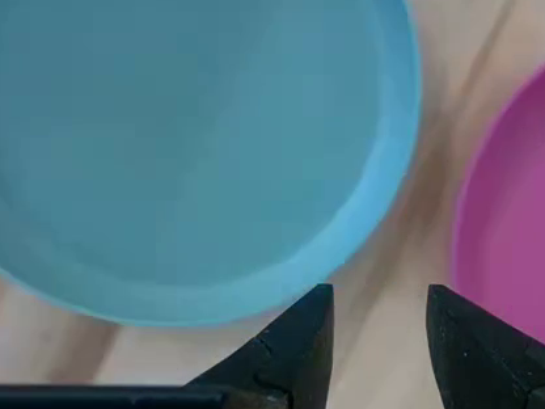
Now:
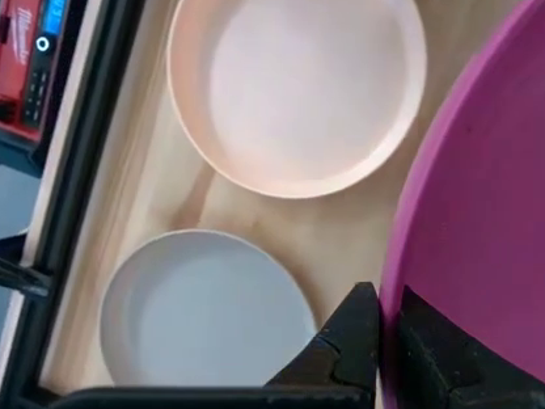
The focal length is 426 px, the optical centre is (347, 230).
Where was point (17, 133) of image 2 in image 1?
out of view
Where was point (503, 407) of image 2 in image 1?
on the gripper
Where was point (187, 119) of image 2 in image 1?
out of view
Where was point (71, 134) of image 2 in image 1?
out of view
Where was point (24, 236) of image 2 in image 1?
out of view
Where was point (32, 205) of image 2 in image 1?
out of view
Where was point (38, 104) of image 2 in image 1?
out of view
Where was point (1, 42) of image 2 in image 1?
out of view
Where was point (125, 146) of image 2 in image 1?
out of view
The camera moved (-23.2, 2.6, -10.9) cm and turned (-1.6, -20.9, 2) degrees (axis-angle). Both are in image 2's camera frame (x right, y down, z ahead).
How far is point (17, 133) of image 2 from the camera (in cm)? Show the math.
In image 1: out of view, so can't triangulate
Depth ≈ 83.3 cm
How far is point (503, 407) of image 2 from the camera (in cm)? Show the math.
In image 1: it moves with the camera, so can't triangulate
Depth ≈ 4.6 cm
